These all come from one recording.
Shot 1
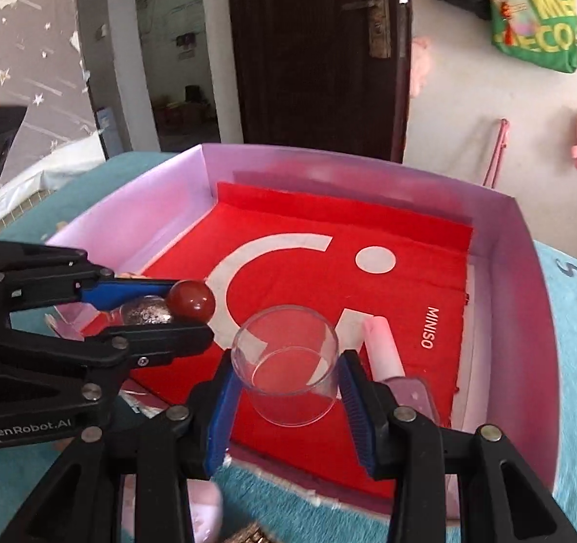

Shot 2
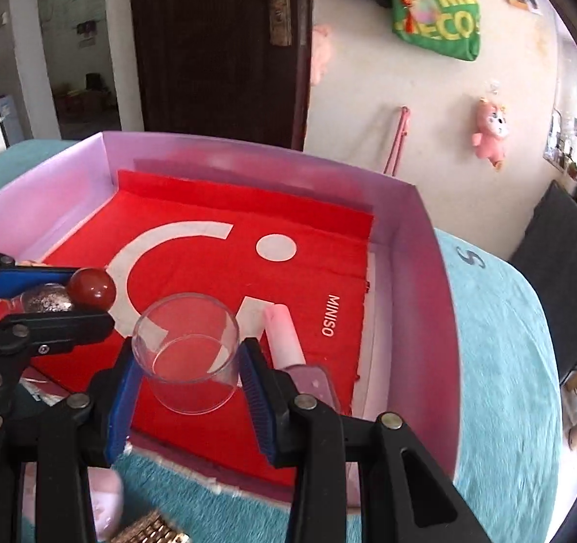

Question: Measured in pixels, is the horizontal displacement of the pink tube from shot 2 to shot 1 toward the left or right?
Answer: right

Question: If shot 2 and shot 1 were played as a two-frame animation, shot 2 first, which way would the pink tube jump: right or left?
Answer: right

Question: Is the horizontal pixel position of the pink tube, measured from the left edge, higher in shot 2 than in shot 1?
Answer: no

